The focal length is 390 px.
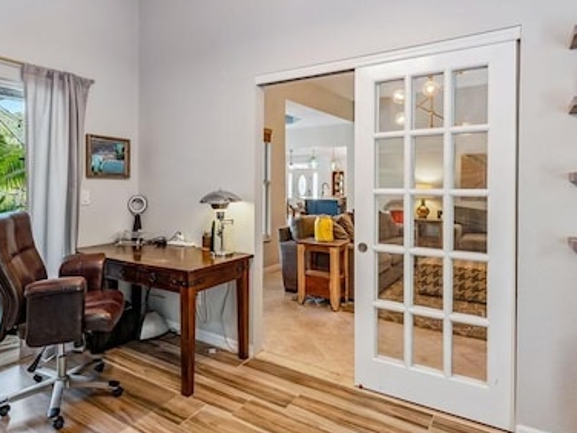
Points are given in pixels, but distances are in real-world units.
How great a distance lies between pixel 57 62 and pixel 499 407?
3733 mm

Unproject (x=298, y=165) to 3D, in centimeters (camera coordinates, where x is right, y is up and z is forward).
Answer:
(16, 134, 1005)

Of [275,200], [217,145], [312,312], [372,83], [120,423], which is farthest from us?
[275,200]

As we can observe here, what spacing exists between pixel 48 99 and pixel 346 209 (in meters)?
6.93

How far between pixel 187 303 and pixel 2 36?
2.30 metres

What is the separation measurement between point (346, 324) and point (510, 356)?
176cm

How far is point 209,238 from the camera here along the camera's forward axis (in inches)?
123

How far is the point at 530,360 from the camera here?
2.28 m

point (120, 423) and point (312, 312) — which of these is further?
point (312, 312)

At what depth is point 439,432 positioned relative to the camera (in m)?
2.33

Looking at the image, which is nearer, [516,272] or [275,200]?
[516,272]

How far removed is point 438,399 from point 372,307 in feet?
1.97

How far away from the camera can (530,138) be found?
217 cm

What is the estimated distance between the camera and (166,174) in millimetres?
3420

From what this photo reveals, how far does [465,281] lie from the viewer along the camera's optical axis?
2.40 m

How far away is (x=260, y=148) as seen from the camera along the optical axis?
3021 millimetres

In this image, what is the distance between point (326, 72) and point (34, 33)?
222cm

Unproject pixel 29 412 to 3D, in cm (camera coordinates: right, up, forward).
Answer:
(-151, -113, 216)

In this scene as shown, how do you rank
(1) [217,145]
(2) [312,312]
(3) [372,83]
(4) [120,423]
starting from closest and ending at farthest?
(4) [120,423], (3) [372,83], (1) [217,145], (2) [312,312]

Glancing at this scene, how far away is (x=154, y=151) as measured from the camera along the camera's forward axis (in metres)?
3.47

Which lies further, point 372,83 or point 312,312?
point 312,312

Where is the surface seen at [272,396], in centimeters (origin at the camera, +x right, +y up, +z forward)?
(-13, -112, 256)

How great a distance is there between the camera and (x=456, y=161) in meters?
2.38
